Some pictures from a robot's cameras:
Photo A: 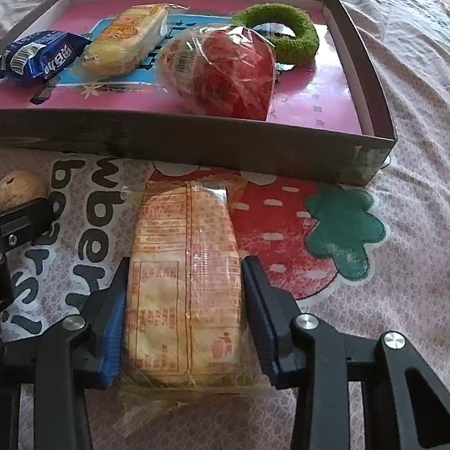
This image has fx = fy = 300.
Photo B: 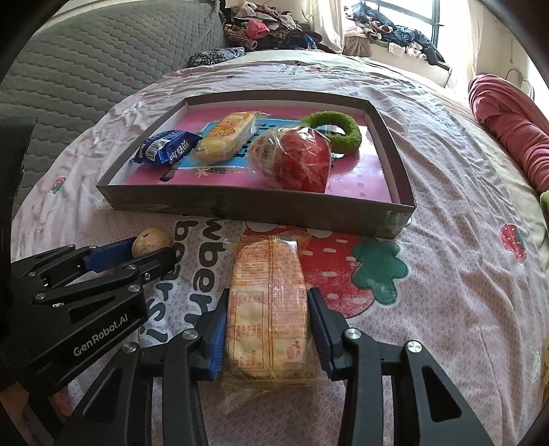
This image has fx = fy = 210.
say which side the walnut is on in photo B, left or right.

left

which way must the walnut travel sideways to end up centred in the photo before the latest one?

right

